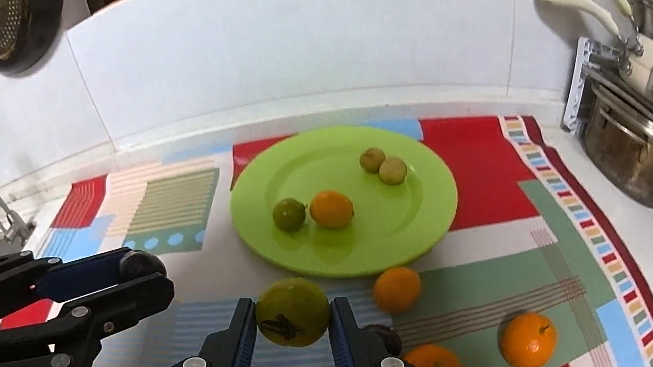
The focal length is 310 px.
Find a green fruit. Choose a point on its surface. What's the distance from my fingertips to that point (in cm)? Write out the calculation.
Where the fingertips would meet: at (294, 308), depth ≈ 12.9 cm
Green fruit: at (291, 309), depth ≈ 11.0 cm
Ahead = object depth - fingertip depth = 11.0 - 12.9 = -1.9 cm
Right of the fingertips ≈ -0.1 cm
Down from the fingertips ≈ -0.5 cm
Total distance = √(ahead² + right² + down²) = √((-1.9)² + (-0.1)² + (-0.5)²) = 2.0 cm
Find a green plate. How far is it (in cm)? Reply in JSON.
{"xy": [397, 223], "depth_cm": 26.0}
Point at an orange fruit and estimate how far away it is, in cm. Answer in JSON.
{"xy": [528, 341], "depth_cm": 14.1}
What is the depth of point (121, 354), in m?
0.21
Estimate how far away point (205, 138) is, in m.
0.39
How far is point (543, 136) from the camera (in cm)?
33.0
